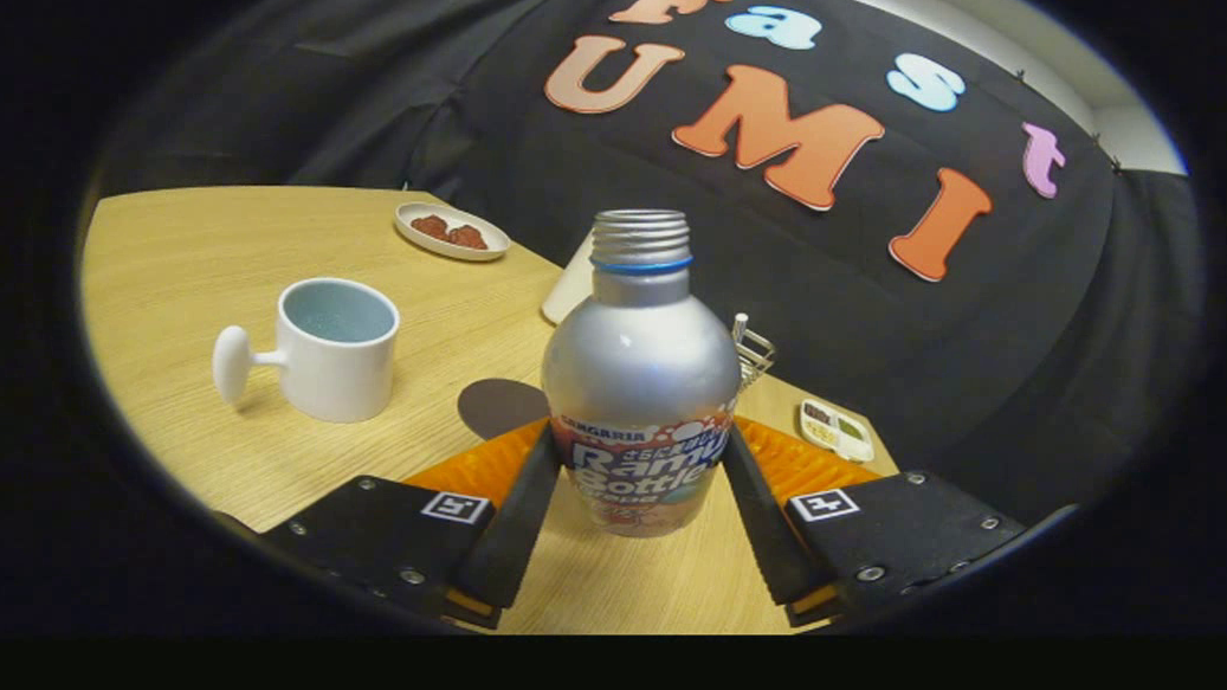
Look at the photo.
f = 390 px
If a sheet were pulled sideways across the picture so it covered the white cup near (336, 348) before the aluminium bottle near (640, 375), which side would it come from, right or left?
left
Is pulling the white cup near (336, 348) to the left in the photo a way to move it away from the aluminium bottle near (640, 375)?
yes
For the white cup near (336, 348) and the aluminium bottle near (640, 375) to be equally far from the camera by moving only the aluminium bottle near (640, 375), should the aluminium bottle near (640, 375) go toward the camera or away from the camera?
away from the camera
